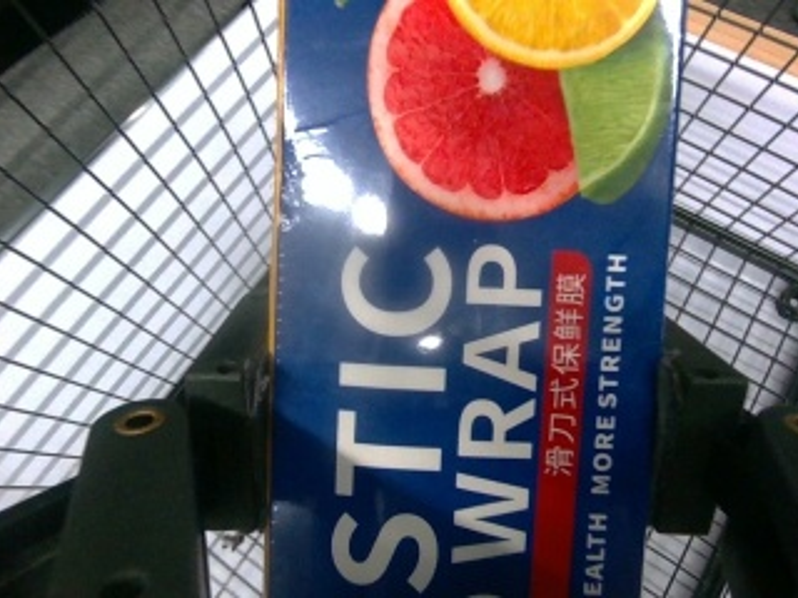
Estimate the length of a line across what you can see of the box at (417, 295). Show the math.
Physical size ≈ 4.5 cm
Edges: (276, 291), (662, 304)
Size in pixels = √((662 - 276)² + (304 - 291)²) = 386 px
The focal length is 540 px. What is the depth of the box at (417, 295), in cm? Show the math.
Depth = focal length × physical size / size in pixels = 540 × 4.5 / 386 = 6.3 cm
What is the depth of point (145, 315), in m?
0.241
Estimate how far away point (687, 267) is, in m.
0.229
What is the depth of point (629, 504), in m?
0.062
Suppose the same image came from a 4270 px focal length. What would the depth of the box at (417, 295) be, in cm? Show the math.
Depth = focal length × physical size / size in pixels = 4270 × 4.5 / 386 = 49.8 cm
